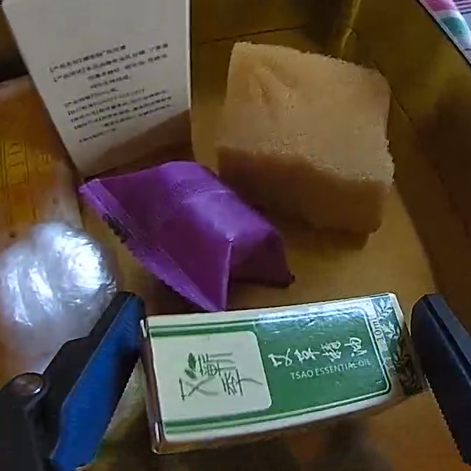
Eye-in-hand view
Question: Suppose the yellow wrapper is dragged straight away from the purple packet at (190, 224). Which way does it move in the camera's view, left or right?
Answer: Left

Question: If a spotlight crossed the photo starting at the right edge, would it light the yellow wrapper after or before lighting the centre?
Answer: After

Question: If you rotated this photo by 180 degrees, would the tan sponge block at (305, 140) be the higher of the two, compared with the purple packet at (190, 224)?
Answer: No

Question: To crop the purple packet at (190, 224) out of this picture while leaving the tan sponge block at (305, 140) in, which edge, left or right, should the crop come from?
Answer: Left

Question: Suppose a robot must pull the tall white carton at (102, 14), not push it, so it ends up further off-centre in the image. Which side of the tall white carton at (102, 14) should the gripper hold, right or left?
Answer: Left

